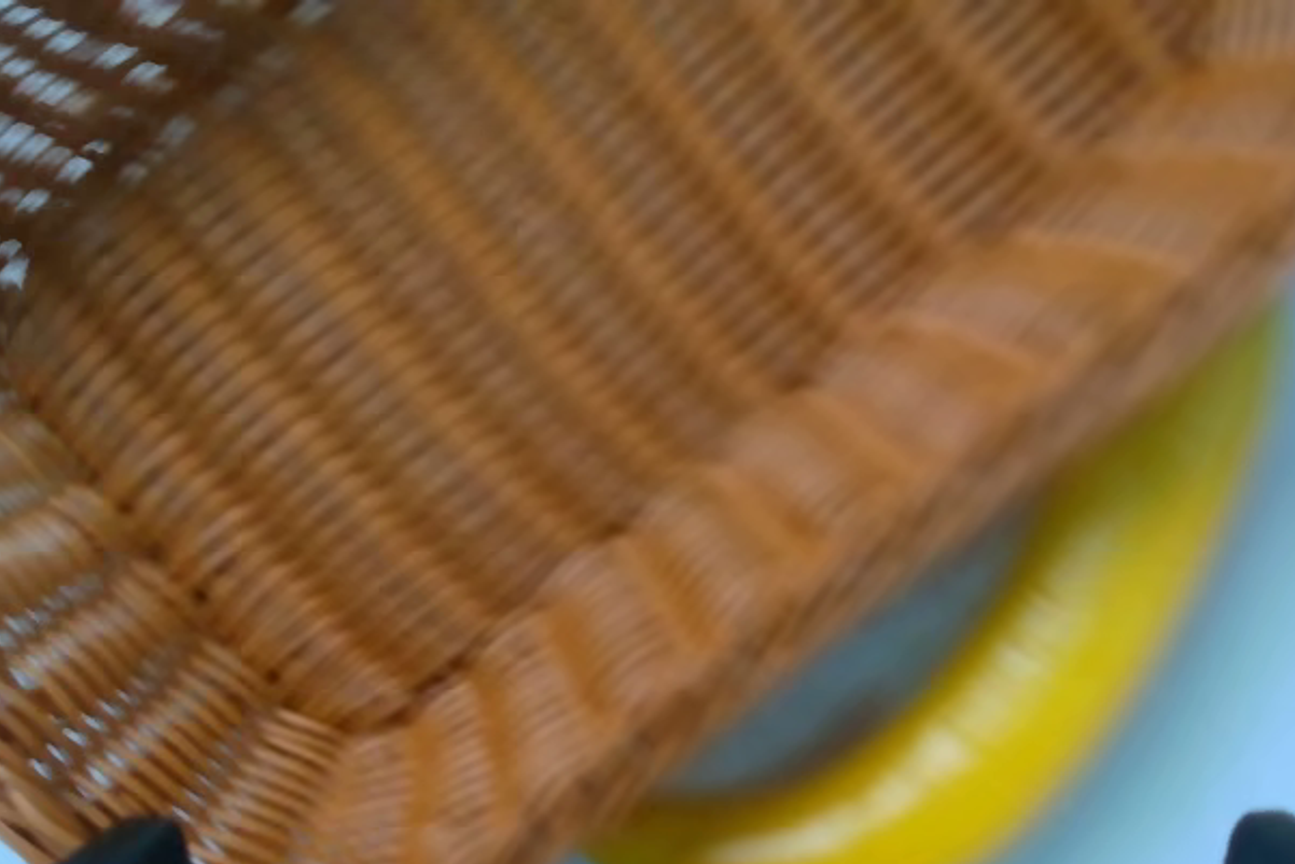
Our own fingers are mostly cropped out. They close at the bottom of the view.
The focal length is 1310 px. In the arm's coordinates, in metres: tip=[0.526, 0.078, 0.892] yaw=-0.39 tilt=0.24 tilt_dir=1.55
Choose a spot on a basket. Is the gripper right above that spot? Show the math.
Basket: pixel (677, 561)
Going straight down, the gripper lands at: (704, 629)
Gap right in the picture ≈ -0.006 m
Gap up in the picture ≈ 0.001 m
Picture right, in the arm's axes = (cos(yaw), sin(yaw)) = (cos(-0.39), sin(-0.39)) = (0.925, -0.380)
Picture up, in the arm's axes = (-sin(yaw), cos(yaw)) = (0.380, 0.925)
Move = gap right · picture right + gap up · picture up = -0.006 · (0.925, -0.380) + 0.001 · (0.380, 0.925) = (-0.005, 0.003) m
New position = tip + move = (0.526, 0.078) + (-0.005, 0.003) = (0.521, 0.081) m
Distance to move = √((-0.005)² + 0.003²) = 0.006 m
Lined up (within 0.02 m)? 0.006 < 0.02, so yes
